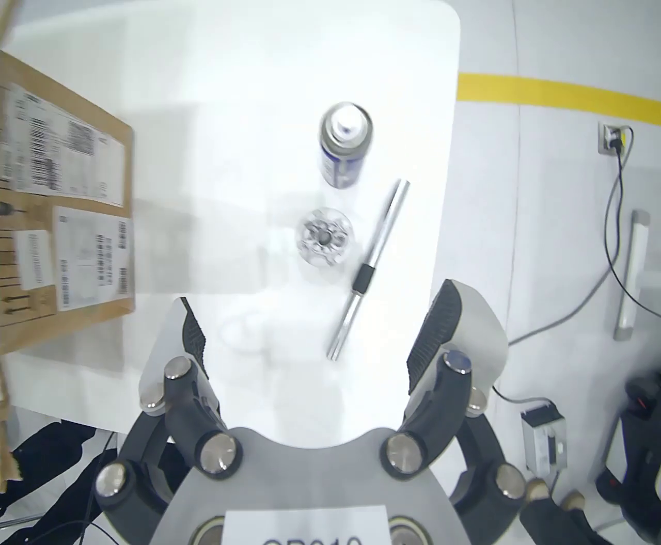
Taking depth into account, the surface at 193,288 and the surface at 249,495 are 12.1 inches apart.
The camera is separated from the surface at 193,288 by 12.7 inches.
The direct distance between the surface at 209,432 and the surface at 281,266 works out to 10.0 inches.
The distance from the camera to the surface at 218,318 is 12.7 inches.
